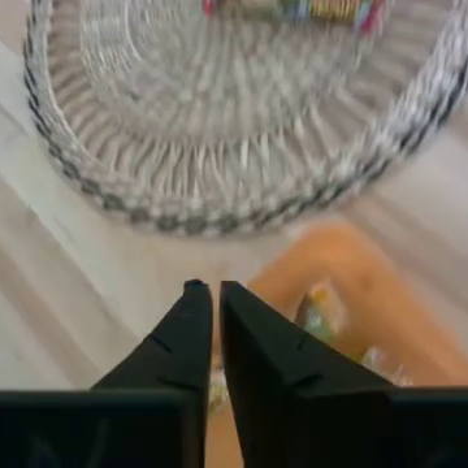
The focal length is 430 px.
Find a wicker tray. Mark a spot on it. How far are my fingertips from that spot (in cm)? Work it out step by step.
Where the fingertips would meet: at (222, 302), depth ≈ 10.9 cm
Wicker tray: at (220, 122), depth ≈ 31.2 cm
Forward = object depth - fingertip depth = 31.2 - 10.9 = 20.3 cm
Right of the fingertips ≈ 1.8 cm
Down from the fingertips ≈ -9.8 cm
Straight-line distance = sqrt(forward^2 + right^2 + down^2) = sqrt(20.3^2 + 1.8^2 + (-9.8)^2) = 22.6 cm
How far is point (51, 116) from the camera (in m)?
0.371
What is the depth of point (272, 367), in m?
0.067
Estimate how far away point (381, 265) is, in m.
0.262
